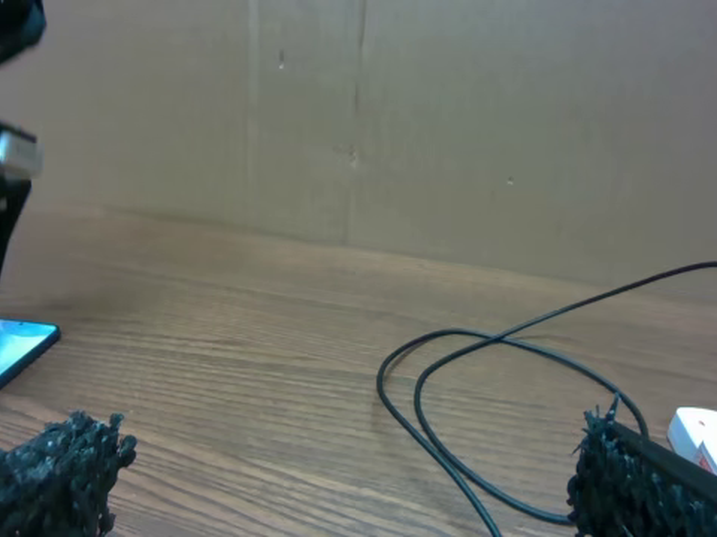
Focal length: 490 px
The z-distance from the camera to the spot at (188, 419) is 34.8 centimeters.
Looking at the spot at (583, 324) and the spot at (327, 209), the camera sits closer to the spot at (583, 324).
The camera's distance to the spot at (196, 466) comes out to 31.2 centimeters.
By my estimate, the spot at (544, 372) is 42.9 centimeters from the camera.
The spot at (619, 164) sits 54.1 centimeters from the camera.
